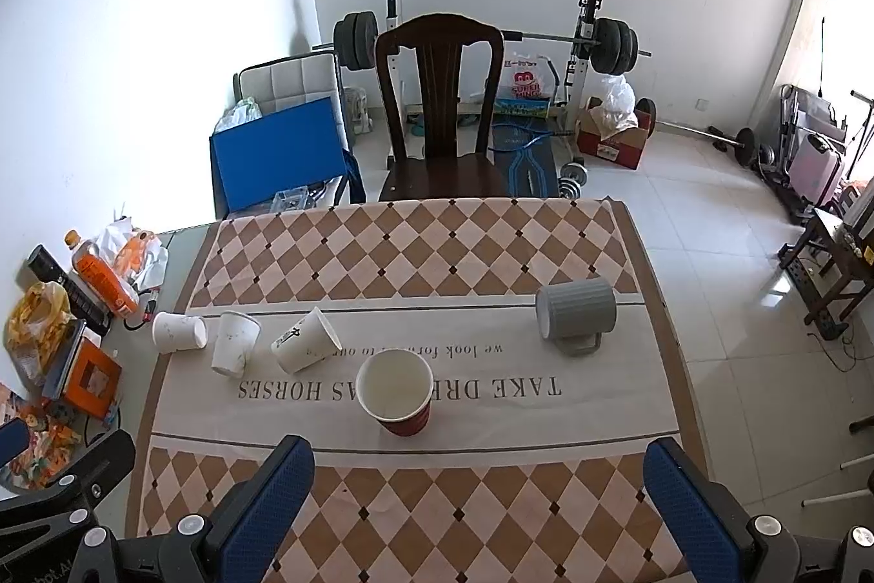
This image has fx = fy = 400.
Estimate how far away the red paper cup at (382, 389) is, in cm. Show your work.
Real size ≈ 8.9 cm
Edge pixels: (355, 386), (431, 396)
Size in pixels = sqrt((431 - 355)^2 + (396 - 386)^2) = 77 px
Distance from the camera = focal length * real size / size in pixels = 400 * 8.9 / 77 = 46.2 cm
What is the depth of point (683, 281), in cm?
164.5
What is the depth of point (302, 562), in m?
0.417
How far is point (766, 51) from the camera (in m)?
1.699
